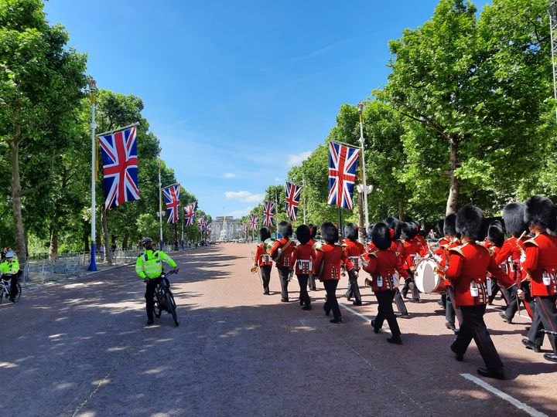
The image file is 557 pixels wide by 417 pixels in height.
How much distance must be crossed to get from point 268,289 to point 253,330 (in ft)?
15.1

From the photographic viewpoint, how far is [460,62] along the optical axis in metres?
17.0

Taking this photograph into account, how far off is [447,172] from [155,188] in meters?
39.0

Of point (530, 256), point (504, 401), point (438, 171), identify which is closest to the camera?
point (504, 401)

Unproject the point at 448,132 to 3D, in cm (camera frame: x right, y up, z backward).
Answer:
(854, 383, -1783)

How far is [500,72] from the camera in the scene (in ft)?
53.8

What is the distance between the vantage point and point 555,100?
14.3 meters

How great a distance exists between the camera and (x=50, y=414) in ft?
13.0

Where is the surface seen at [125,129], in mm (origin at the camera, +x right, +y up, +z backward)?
(-9187, 4768, -21328)

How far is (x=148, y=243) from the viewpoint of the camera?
7.86 m

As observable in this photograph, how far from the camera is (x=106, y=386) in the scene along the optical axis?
466 cm

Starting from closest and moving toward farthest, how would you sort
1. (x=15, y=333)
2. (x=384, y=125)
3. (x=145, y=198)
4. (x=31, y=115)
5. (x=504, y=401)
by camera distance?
1. (x=504, y=401)
2. (x=15, y=333)
3. (x=31, y=115)
4. (x=384, y=125)
5. (x=145, y=198)

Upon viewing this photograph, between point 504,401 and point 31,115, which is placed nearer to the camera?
point 504,401

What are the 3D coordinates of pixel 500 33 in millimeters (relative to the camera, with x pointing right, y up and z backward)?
(10955, 8661, -17531)

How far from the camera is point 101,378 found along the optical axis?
495cm

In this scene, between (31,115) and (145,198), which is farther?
(145,198)

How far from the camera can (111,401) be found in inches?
166

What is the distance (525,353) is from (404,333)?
189cm

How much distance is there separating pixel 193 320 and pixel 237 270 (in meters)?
11.9

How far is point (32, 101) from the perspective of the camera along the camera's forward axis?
699 inches

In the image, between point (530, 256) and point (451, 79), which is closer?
point (530, 256)

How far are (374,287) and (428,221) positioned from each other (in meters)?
45.1

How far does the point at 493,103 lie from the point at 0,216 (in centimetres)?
3253
